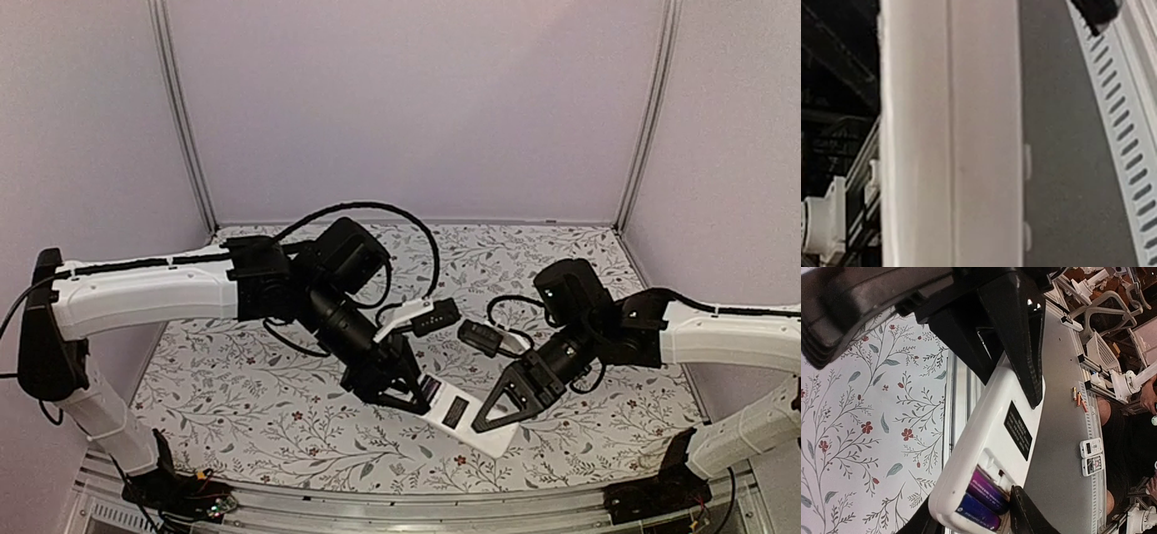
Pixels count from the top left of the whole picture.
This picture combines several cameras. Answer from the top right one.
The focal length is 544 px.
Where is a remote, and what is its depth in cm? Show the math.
Location: (948, 184)
Endpoints: (881, 201), (1022, 201)
Size in the image = 1022 − 881 = 141 px
Real size ≈ 1.6 cm
Depth = focal length × real size / size in the image = 544 × 1.6 / 141 = 6.2 cm
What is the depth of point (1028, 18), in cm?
48.6
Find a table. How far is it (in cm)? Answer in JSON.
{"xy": [1095, 183], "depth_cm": 37.3}
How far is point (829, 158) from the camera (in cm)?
299.7
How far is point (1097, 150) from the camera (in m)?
0.375
